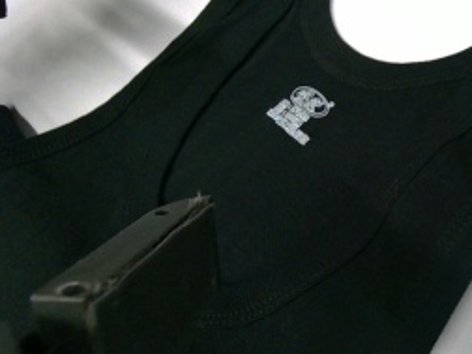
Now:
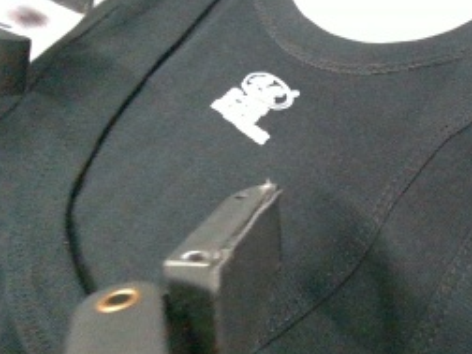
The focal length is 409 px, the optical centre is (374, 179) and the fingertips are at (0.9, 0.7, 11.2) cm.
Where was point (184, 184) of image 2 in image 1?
[244, 175]
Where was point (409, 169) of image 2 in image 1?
[412, 167]
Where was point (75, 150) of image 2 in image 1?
[165, 147]
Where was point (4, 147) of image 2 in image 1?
[117, 142]
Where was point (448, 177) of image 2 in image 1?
[442, 174]
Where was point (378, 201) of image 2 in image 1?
[388, 191]
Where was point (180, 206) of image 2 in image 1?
[241, 192]
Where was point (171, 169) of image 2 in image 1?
[234, 163]
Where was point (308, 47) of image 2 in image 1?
[342, 66]
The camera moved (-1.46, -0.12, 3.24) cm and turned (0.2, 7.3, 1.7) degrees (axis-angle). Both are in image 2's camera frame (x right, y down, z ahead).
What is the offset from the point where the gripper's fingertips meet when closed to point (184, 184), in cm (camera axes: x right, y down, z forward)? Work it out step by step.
Same point in image 1: (244, 175)
Lens distortion: small
Corrected for the turn = (244, 175) rotated by (-0.2, -7.3, -1.7) degrees = (184, 181)
Parallax in y = 181 - 184 = -3 px, too small to triangulate
Estimated depth ≈ 13.3 cm
Right of the camera = (x - centre x) × depth / focal length = (184 - 374) × 13.3 / 409 = -6.2 cm
Down from the camera = (y - centre y) × depth / focal length = (184 - 179) × 13.3 / 409 = 0.2 cm
Offset = (right, down, depth) - fingertips = (-6.2, 0.2, 13.3) - (0.9, 0.7, 11.2) = (-7.1, -0.5, 2.1) cm
Would closing now pinch that exact spot? no
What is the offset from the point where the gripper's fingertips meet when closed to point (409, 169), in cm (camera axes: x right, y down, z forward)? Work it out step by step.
Same point in image 1: (412, 167)
Lens distortion: small
Corrected for the turn = (412, 167) rotated by (-0.2, -7.3, -1.7) degrees = (359, 168)
Parallax in x = 359 - 409 = -50 px
Pixels from centre = 359 - 374 = -15 px
Depth = (focal length × move right - pixels from centre × move ahead) / parallax = (409 × (-1.46) - (-15) × 3.24) / (-50) = (-597.14 - (-48.6)) / (-50) = -548.54 / (-50) = 11.0 cm
Right of the camera = (x - centre x) × depth / focal length = (409 - 374) × 11.0 / 409 = 0.9 cm
Down from the camera = (y - centre y) × depth / focal length = (169 - 179) × 11.0 / 409 = -0.3 cm
Offset = (right, down, depth) - fingertips = (0.9, -0.3, 11.0) - (0.9, 0.7, 11.2) = (0.0, -1.0, -0.2) cm
Would closing now pinch that exact spot? yes
